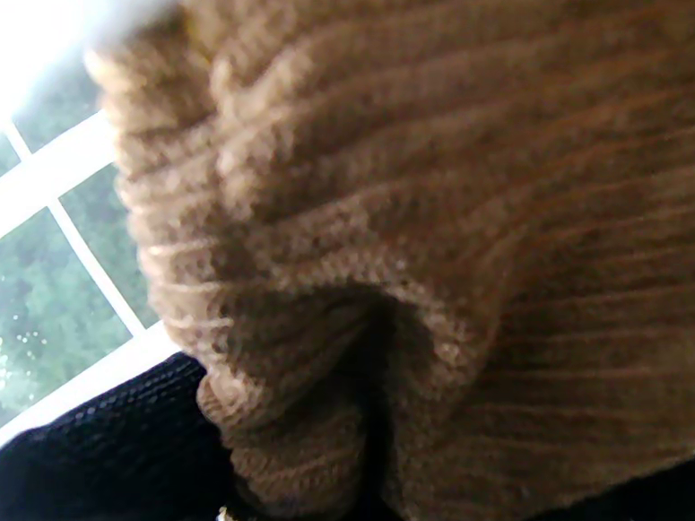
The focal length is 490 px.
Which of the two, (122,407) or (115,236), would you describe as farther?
(115,236)

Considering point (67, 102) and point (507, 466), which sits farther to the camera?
point (67, 102)

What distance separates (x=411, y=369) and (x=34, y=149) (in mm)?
688

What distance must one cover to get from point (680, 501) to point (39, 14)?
0.870 m

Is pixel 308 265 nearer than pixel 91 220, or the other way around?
pixel 308 265

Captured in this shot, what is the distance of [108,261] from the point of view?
562 millimetres

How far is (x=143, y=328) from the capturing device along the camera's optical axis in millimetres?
534

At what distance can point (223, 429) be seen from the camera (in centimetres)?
6.3

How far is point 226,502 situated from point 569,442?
45 millimetres

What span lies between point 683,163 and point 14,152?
71.9 centimetres

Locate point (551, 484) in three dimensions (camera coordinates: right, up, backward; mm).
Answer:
(25, -27, -57)

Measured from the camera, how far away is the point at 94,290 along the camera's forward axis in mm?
552

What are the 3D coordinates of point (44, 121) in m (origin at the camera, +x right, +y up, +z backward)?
(-0.363, 0.166, -0.631)

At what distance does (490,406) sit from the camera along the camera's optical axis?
0.058 m

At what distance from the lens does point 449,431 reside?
0.059 metres

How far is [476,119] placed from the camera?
0.050m

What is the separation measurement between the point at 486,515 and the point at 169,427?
4.2cm

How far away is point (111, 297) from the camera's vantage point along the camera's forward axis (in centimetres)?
54.9

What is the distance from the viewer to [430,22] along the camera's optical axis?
4.9cm

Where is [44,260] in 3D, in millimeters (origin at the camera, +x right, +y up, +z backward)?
(-330, -2, -564)
